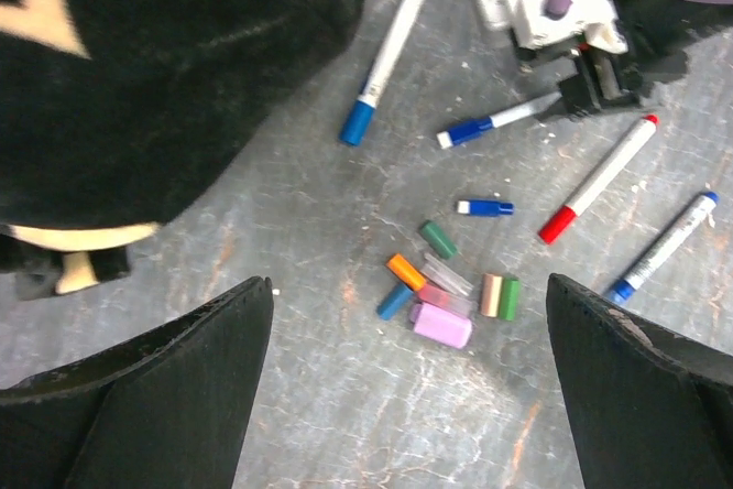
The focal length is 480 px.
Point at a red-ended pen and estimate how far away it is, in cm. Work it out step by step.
Pixel: (641, 131)
Endpoints: (543, 241), (655, 116)
Size in pixels = sqrt((655 - 543)^2 + (241 - 116)^2) = 168 px
Real size: about 12.3 cm
Depth = focal length * real size / size in pixels = 480 * 12.3 / 168 = 35.1 cm
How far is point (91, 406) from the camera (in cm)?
6.5
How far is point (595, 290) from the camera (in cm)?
36.0
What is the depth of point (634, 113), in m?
0.358
